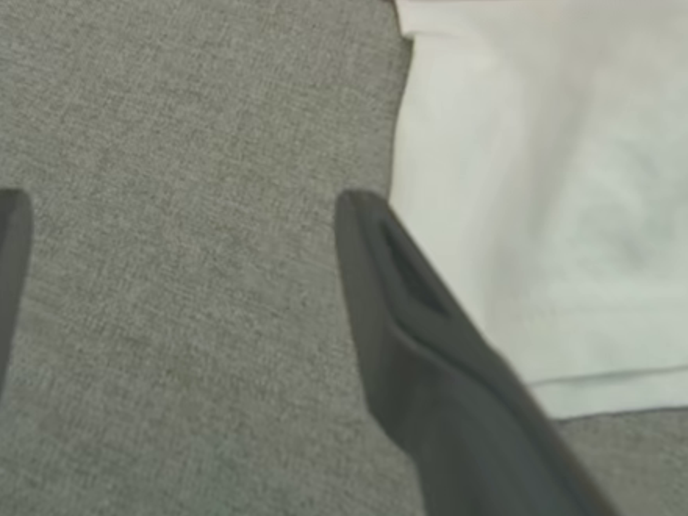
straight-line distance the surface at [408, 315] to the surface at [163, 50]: 13 cm
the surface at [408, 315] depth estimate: 9 cm
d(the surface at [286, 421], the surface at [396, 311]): 8 cm
